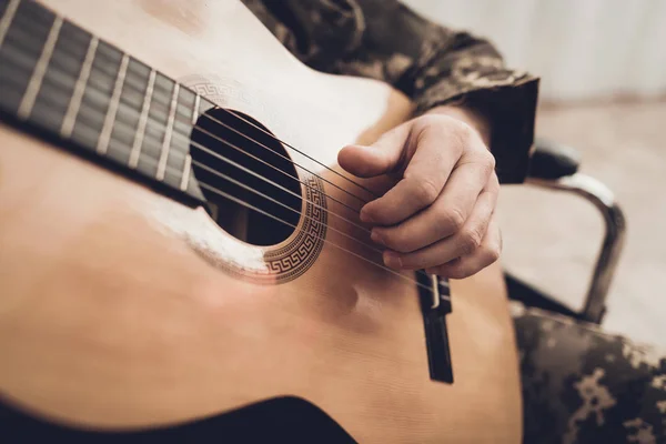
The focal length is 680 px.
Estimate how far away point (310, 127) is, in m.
0.459
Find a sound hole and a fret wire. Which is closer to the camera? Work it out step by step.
Sound hole: at (249, 175), depth ≈ 46.6 cm
Fret wire: at (39, 70), depth ≈ 32.5 cm
Compare the depths: 32.5 < 46.6
Answer: fret wire
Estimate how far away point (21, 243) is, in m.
0.307
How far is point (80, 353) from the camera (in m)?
0.313
